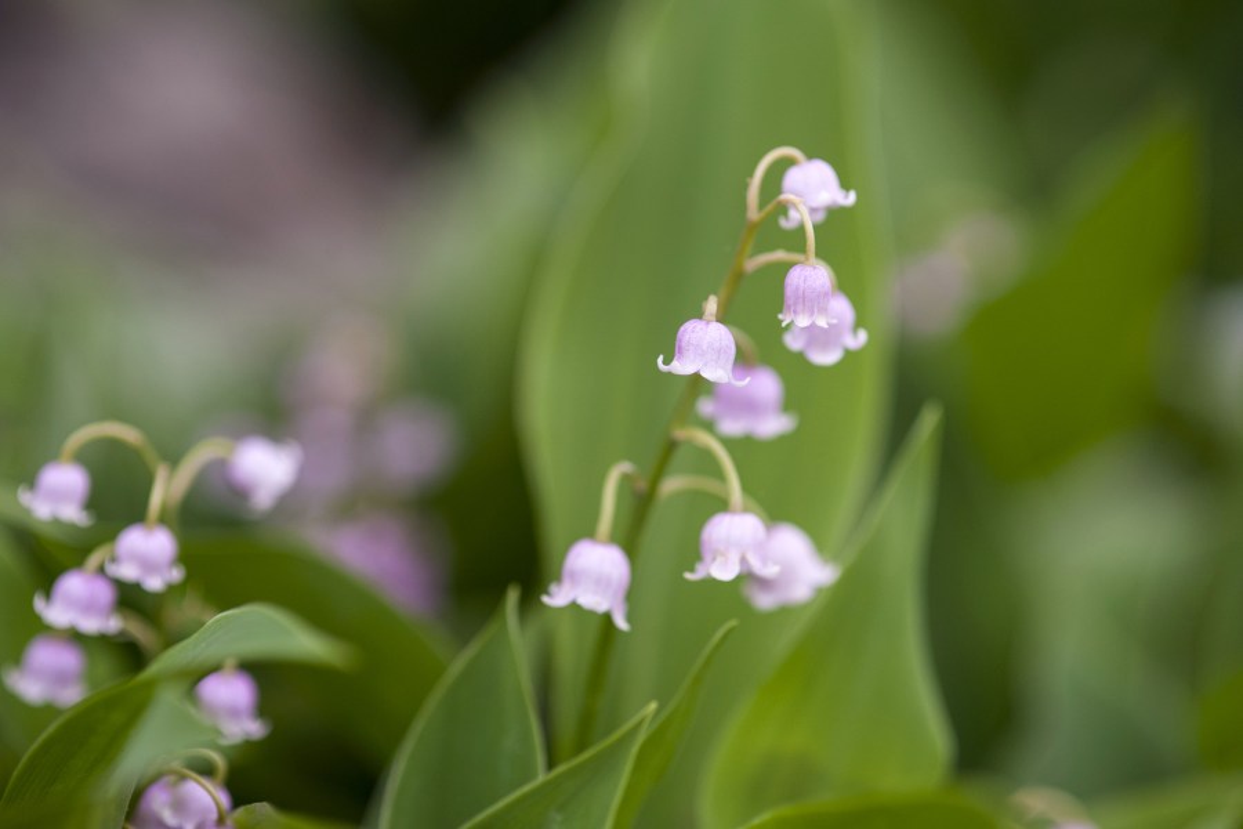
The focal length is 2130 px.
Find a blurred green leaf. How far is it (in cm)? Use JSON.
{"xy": [1090, 303], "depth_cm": 28.6}
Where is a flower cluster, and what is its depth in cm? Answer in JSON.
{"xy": [735, 417], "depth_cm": 18.3}
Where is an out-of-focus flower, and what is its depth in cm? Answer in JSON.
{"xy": [390, 558], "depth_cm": 25.0}
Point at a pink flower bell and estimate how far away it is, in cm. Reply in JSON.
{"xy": [792, 571], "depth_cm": 18.6}
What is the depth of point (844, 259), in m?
0.208
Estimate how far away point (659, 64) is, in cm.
22.7
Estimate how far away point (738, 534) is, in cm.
17.4
